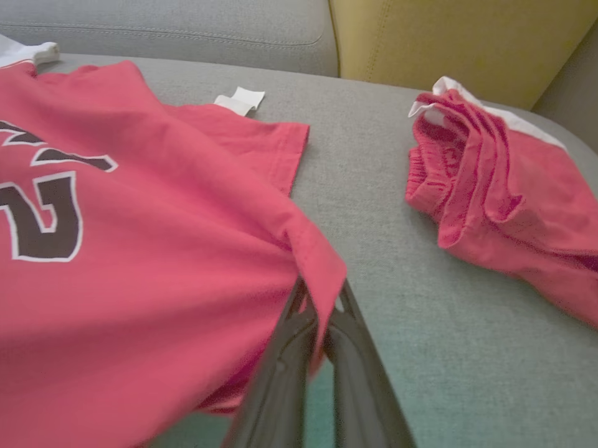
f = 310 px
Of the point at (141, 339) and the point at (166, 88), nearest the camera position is the point at (141, 339).
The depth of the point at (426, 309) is 16.8 cm.
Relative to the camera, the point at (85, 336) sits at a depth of 12.5 cm.
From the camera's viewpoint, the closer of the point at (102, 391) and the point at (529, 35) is the point at (102, 391).
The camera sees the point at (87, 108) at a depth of 19.7 cm.
